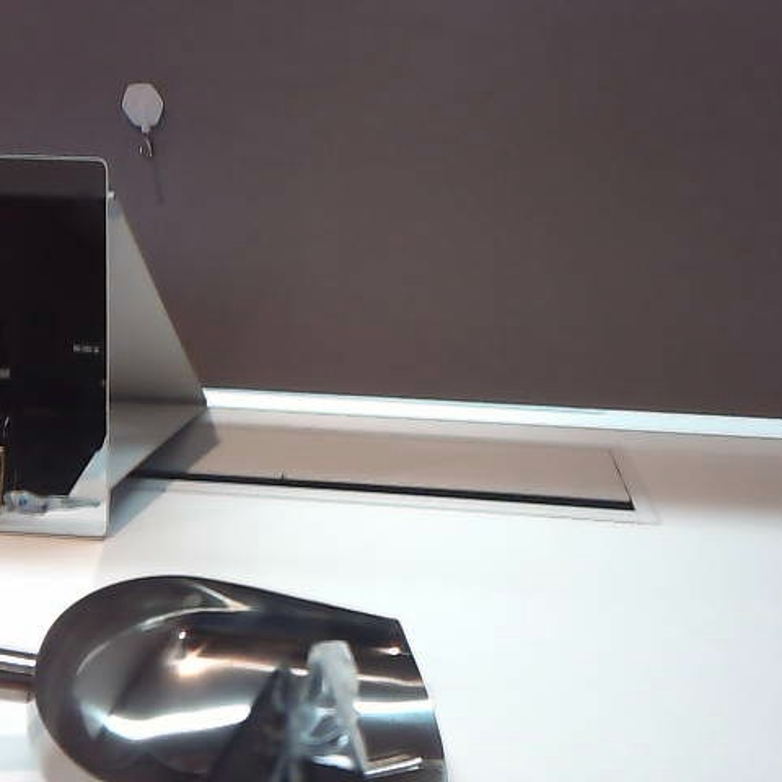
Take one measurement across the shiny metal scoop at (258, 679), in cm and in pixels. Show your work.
True size: about 16.1 cm
Edges: (33, 679), (421, 679)
Size in pixels = 421 - 33 = 388 px
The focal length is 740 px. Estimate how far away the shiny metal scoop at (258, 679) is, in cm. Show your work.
Depth = focal length * true size / size in pixels = 740 * 16.1 / 388 = 30.7 cm
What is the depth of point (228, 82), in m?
0.547
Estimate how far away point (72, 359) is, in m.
0.460
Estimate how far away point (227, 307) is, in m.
0.623
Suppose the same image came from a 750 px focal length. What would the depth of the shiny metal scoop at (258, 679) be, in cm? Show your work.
Depth = focal length * true size / size in pixels = 750 * 16.1 / 388 = 31.1 cm
